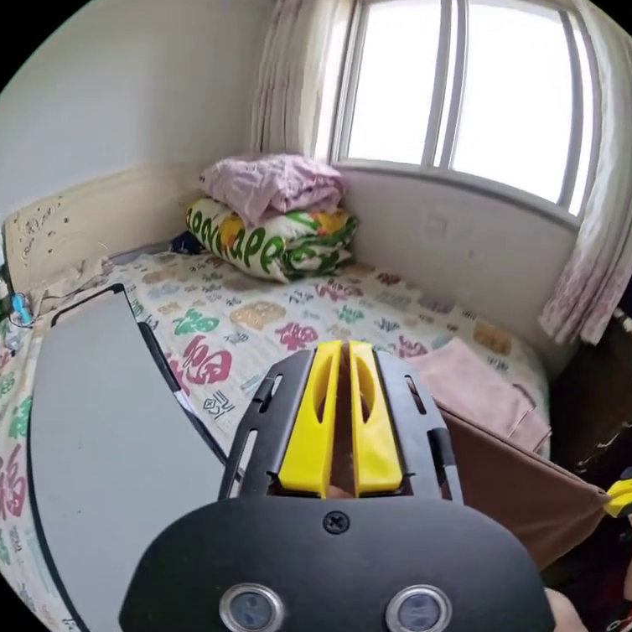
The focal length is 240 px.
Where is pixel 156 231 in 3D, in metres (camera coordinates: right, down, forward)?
(-1.333, -0.716, 1.670)

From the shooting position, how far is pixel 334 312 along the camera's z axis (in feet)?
3.269

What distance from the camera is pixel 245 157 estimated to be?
4.555 ft

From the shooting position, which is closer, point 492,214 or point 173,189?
point 492,214

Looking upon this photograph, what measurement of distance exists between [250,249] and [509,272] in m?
1.286

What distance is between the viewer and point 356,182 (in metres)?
1.310

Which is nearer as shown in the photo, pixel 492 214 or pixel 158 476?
pixel 158 476

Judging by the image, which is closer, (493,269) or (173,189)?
(493,269)

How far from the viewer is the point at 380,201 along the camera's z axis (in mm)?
1263

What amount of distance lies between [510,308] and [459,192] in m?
0.640

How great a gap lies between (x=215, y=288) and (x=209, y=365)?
1.842ft

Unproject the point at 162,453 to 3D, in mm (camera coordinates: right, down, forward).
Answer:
(-345, 284, 398)

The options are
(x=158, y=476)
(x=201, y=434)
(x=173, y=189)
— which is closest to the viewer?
(x=158, y=476)

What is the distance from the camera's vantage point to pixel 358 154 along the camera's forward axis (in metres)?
1.535

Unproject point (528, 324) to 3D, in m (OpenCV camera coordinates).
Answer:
(1.061, 0.016, 0.874)

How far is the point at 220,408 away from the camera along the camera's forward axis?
53.7cm

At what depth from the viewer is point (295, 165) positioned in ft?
3.737

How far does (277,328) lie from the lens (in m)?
0.867

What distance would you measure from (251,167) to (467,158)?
122.8 cm

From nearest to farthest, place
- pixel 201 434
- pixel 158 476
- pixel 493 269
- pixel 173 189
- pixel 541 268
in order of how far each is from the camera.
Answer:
1. pixel 158 476
2. pixel 201 434
3. pixel 541 268
4. pixel 493 269
5. pixel 173 189

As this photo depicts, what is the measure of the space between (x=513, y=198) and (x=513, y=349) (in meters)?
0.732

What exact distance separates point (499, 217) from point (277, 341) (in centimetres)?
114.5

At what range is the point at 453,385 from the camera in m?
0.567
